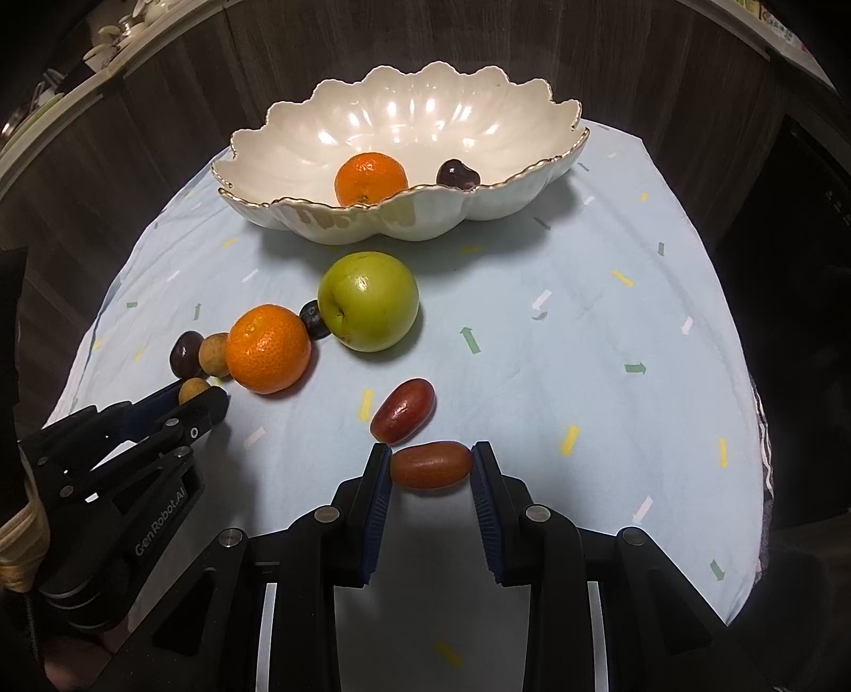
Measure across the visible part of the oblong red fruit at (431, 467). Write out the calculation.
True span ≈ 1.7 cm
Opposite edges: (428, 443), (434, 490)
Span in the image = √((434 − 428)² + (490 − 443)²) = 47 px
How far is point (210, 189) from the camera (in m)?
0.270
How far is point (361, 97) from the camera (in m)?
0.256
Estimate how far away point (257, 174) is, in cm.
20.9
